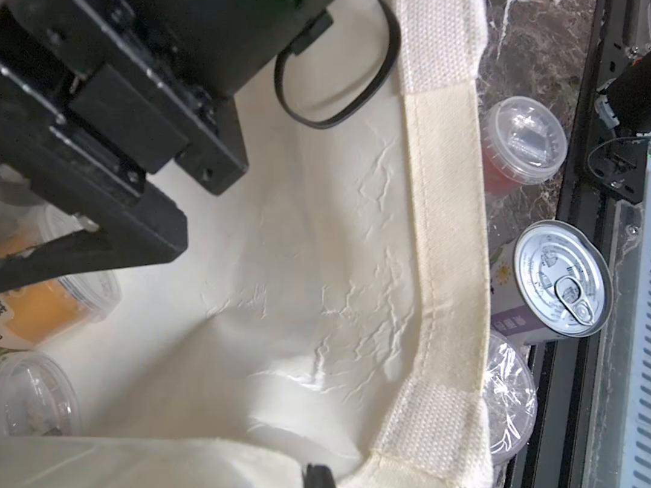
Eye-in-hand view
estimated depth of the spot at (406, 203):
18.1 centimeters
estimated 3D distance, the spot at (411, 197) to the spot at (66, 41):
13.4 centimeters
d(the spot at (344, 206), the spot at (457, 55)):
7.6 centimeters
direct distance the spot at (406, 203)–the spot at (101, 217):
12.2 centimeters
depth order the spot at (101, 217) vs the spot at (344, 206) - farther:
The spot at (344, 206)
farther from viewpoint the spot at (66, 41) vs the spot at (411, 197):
The spot at (411, 197)
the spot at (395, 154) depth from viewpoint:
18.2 centimeters
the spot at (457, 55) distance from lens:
16.9 centimeters
